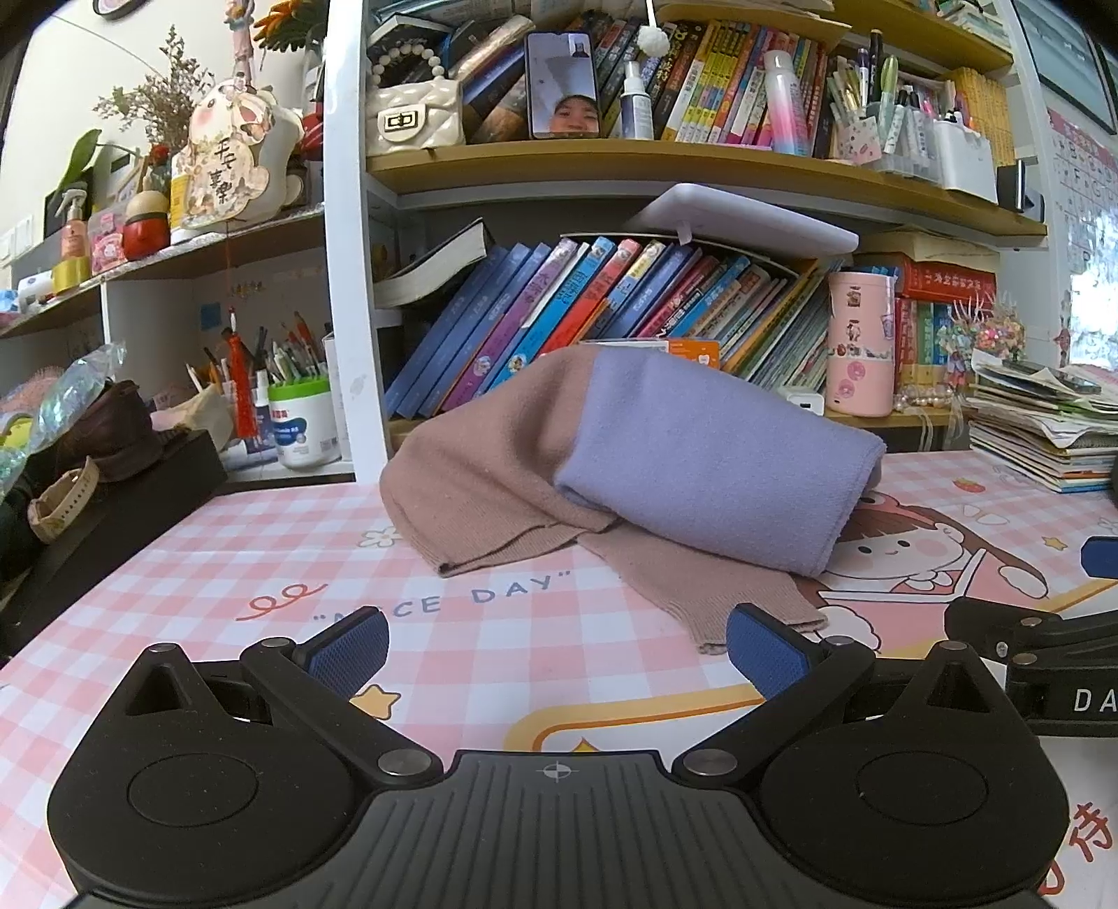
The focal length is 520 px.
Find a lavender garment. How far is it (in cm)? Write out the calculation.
Position in the image: (685, 449)
Opposite edges: (686, 545), (748, 383)
Span in the image = sqrt((748 - 686)**2 + (545 - 383)**2) = 173 px
True span ~ 10.9 cm
Distance from the camera = focal length * true span / span in the image = 520 * 10.9 / 173 = 32.8 cm
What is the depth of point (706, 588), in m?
0.284
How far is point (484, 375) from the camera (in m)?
0.579
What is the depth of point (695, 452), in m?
0.306
